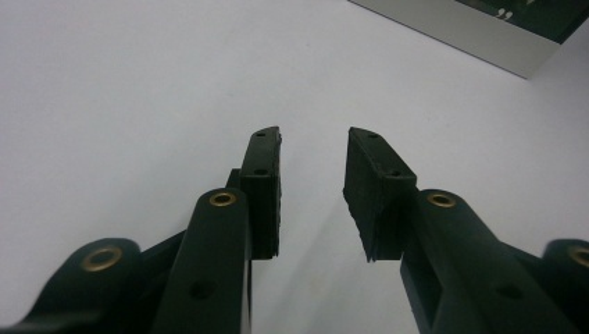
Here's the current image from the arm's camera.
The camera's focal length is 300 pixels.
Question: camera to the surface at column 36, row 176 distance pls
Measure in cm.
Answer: 15 cm

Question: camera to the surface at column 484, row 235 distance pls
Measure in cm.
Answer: 6 cm

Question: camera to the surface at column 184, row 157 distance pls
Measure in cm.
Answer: 17 cm

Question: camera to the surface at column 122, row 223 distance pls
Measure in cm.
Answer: 15 cm

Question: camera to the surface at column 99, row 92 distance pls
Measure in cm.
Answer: 18 cm

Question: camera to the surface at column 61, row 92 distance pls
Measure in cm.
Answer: 18 cm

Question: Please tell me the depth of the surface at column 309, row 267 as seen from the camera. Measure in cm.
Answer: 15 cm

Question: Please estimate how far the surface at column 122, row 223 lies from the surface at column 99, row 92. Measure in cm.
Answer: 9 cm

